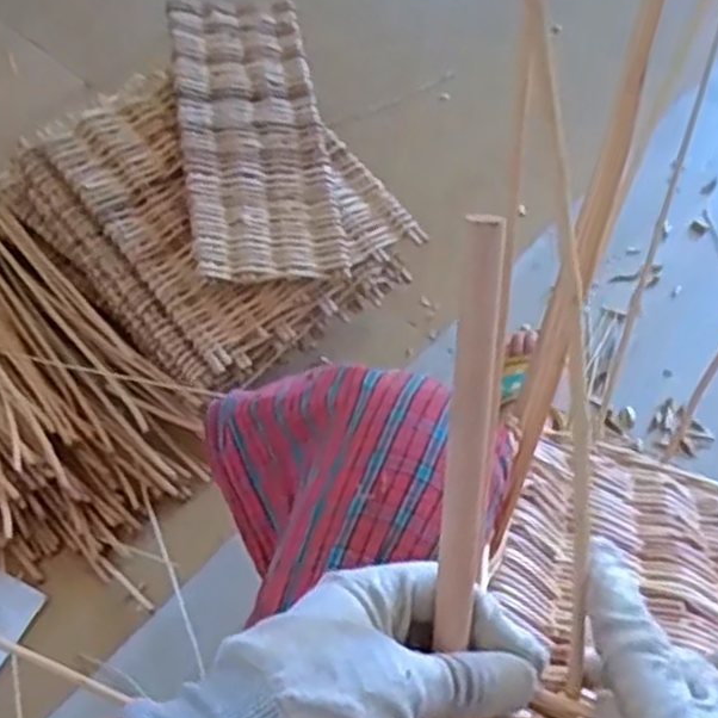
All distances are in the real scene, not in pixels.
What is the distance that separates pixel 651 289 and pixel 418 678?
0.834m

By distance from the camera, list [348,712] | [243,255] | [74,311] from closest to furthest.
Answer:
[348,712], [243,255], [74,311]

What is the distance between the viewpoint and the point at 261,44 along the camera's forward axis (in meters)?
1.008

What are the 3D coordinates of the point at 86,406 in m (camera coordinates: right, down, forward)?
(-0.264, 0.046, 0.879)

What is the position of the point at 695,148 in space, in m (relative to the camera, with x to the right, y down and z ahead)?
(0.440, -0.275, 1.189)

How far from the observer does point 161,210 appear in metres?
0.905

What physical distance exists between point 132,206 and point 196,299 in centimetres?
12.6

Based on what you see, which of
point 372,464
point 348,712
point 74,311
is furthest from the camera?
point 74,311

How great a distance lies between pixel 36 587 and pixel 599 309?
67.2cm

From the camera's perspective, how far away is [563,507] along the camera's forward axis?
2.027ft

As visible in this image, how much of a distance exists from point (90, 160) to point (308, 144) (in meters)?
0.225

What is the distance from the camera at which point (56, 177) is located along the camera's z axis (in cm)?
93.1

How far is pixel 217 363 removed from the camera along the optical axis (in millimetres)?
852

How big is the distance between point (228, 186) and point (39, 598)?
0.435 m

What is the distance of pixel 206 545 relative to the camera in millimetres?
885

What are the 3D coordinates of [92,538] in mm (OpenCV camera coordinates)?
(-256, 173, 875)

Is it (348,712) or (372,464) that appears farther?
(372,464)

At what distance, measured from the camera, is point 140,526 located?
35.01 inches

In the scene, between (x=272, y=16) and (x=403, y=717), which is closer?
(x=403, y=717)

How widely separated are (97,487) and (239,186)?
0.327 m

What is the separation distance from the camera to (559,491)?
25.12 inches

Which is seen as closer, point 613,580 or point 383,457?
point 613,580

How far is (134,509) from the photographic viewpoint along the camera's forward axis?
2.916 feet
